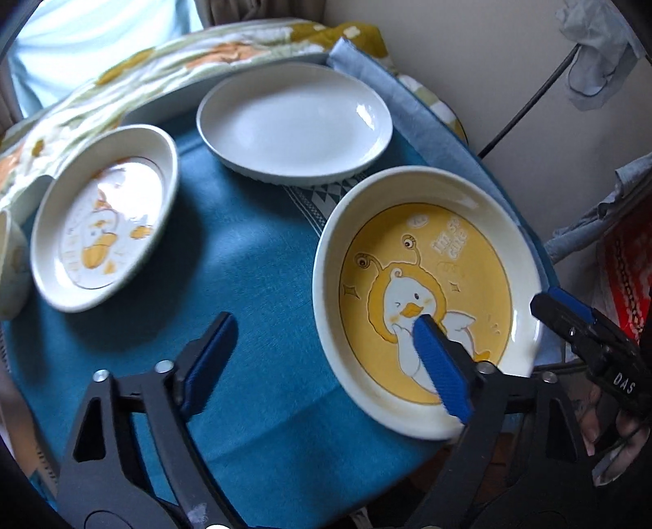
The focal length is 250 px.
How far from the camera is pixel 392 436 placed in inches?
5.04

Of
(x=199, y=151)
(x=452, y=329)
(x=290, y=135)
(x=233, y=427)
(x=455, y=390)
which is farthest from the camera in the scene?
(x=290, y=135)

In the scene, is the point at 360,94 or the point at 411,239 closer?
the point at 411,239

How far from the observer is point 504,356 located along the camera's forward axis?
0.15 metres

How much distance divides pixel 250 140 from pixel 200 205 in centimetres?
7.6

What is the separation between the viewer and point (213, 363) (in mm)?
81

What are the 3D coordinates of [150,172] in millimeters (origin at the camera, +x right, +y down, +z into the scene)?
(-153, -67, 173)

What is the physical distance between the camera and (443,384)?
0.242ft

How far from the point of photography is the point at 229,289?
15.4 centimetres

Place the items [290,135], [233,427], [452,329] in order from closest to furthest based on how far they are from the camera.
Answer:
[233,427] → [452,329] → [290,135]

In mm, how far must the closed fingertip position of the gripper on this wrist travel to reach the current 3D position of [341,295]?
27

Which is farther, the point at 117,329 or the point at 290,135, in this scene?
the point at 290,135

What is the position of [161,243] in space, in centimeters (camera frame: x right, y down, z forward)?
(-12.0, -0.4, 15.7)

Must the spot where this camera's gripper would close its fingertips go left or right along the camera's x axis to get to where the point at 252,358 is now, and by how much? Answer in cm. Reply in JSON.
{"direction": "left", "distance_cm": 4.5}

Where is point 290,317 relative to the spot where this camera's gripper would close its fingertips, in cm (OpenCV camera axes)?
(-2.2, 0.8, 2.4)

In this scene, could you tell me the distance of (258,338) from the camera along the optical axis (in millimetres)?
145

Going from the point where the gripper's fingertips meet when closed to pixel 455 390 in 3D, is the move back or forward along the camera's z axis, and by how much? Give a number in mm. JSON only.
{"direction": "back", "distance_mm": 66}

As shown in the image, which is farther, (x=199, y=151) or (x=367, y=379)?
(x=199, y=151)

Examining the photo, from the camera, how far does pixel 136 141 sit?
6.66 inches

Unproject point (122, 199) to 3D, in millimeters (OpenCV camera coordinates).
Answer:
(-174, -43, 160)

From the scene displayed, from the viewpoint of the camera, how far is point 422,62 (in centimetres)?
67.2

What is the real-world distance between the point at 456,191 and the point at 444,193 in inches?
0.45

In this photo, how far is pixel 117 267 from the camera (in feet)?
0.46

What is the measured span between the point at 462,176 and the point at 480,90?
27.07 inches

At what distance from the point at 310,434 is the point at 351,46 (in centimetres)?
36.1

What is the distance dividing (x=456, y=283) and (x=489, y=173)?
106 millimetres

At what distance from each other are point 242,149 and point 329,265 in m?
0.13
